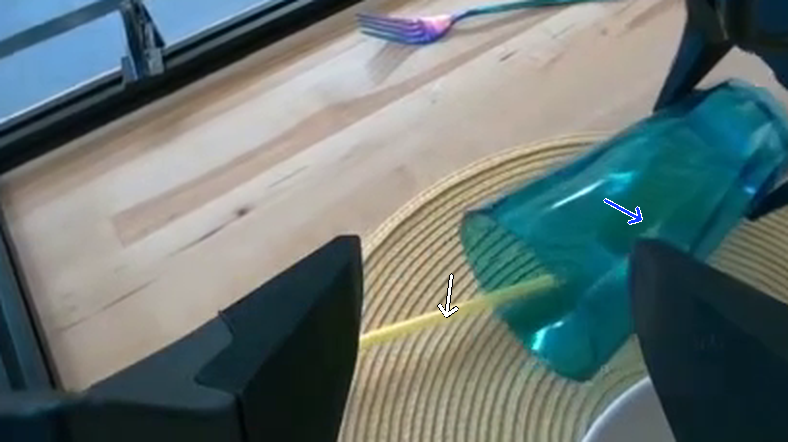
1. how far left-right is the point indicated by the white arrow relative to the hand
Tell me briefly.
1.2 centimeters to the left, roughly.
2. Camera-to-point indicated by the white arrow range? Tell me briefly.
Maybe 33.1 centimeters.
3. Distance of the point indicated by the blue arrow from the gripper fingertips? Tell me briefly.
18.5 centimeters from the fingertips.
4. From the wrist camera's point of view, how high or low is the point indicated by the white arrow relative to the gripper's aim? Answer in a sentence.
It's 13.4 centimeters down.
